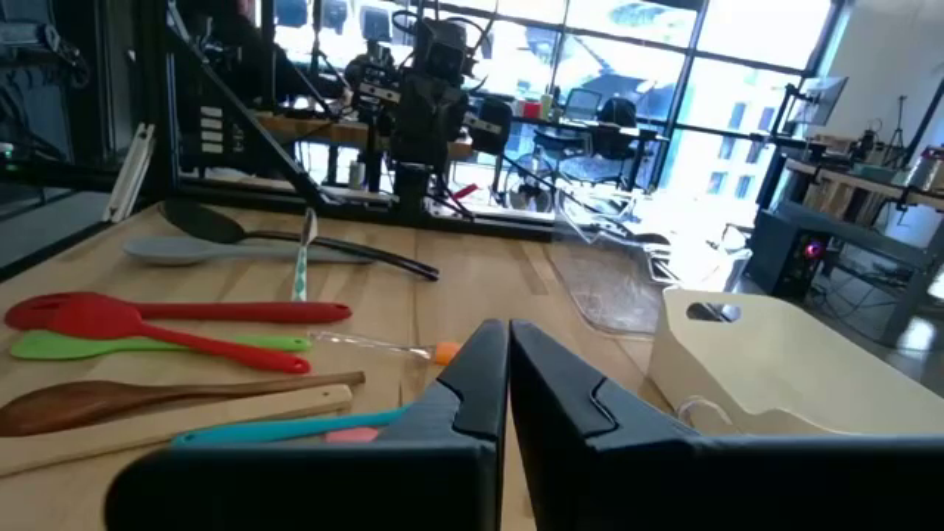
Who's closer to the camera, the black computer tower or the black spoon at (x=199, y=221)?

black spoon

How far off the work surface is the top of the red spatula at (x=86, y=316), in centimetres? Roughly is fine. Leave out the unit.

2

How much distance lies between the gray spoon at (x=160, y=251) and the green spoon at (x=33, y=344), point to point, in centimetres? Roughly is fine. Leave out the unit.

17

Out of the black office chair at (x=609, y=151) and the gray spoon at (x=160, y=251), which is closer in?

gray spoon

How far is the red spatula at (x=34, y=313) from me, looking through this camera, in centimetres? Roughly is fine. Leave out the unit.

38

